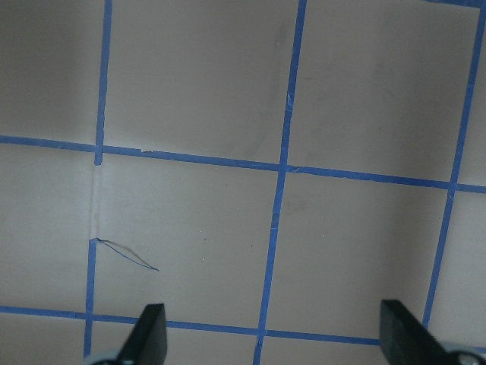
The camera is 47.3 cm above the work surface.
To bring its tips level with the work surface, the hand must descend 32.3 cm.
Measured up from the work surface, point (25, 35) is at 0.0 cm.
